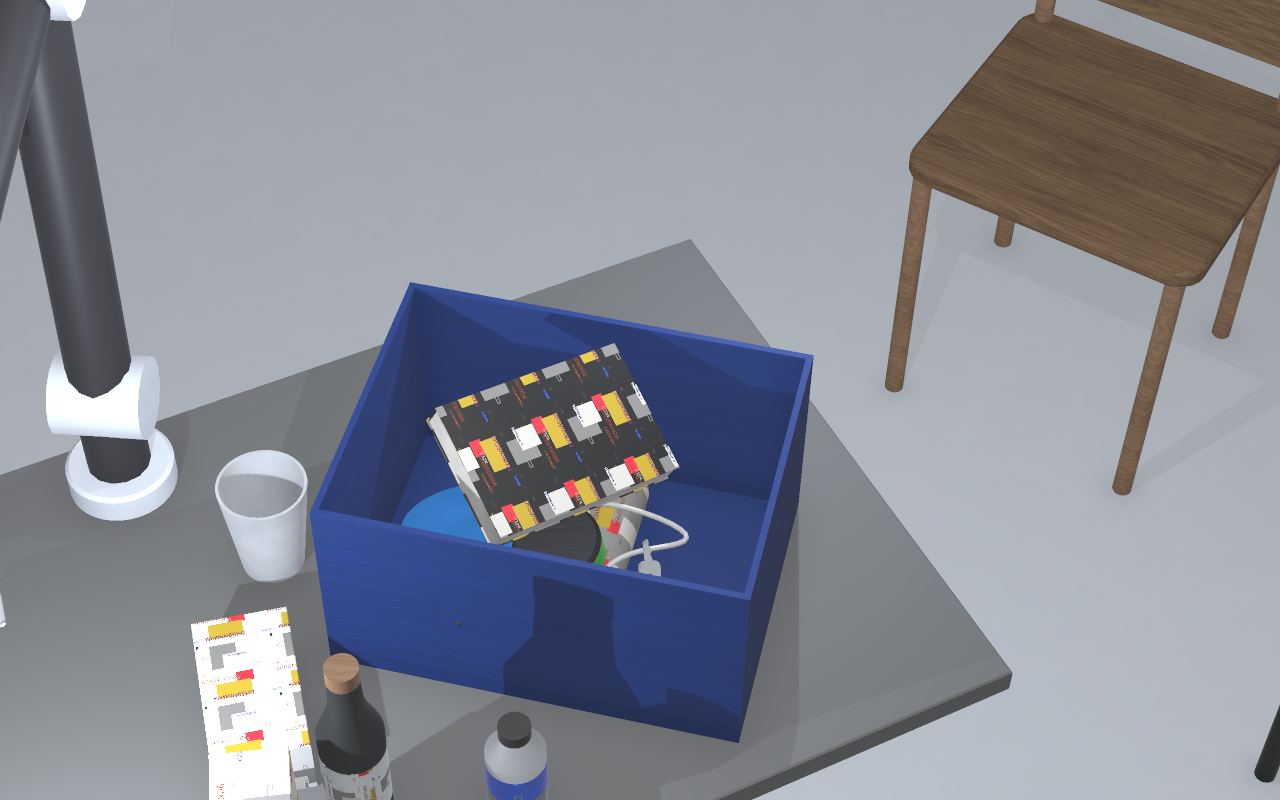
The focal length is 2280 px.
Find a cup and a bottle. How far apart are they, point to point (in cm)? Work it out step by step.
Cup: pixel (261, 497), depth: about 225.1 cm
Bottle: pixel (351, 737), depth: about 194.0 cm
Difference across the image: about 23.0 cm
Depth difference = 225.1 - 194.0 = 31.1 cm
Distance = sqrt(difference across the image^2 + depth difference^2) = sqrt(23.0^2 + 31.1^2) = 38.7 cm
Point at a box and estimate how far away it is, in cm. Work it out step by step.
Location: (253, 688)
Edges: (203, 713), (301, 696)
Size in pixels = sqrt((301 - 203)^2 + (713 - 696)^2) = 99 px
Physical size: about 8.9 cm
Depth = focal length * physical size / size in pixels = 2280 * 8.9 / 99 = 205.0 cm
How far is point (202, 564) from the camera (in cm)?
226.5
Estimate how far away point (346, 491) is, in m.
2.11
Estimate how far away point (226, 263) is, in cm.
366.3
